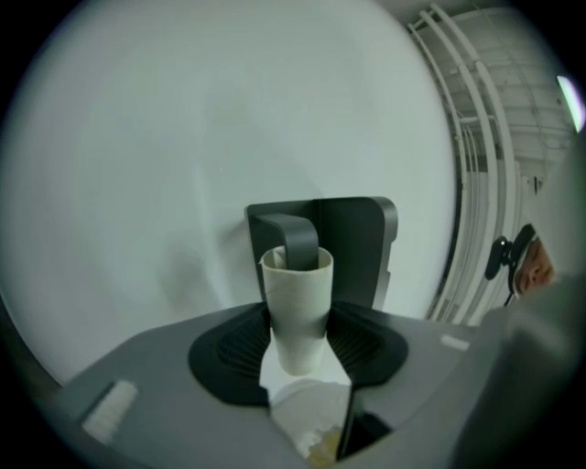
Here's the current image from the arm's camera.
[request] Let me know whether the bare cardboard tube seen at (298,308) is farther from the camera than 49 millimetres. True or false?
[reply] true
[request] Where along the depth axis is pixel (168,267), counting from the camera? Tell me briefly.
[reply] Looks like 111 millimetres.
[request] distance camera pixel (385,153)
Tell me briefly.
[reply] Estimated at 183 millimetres.
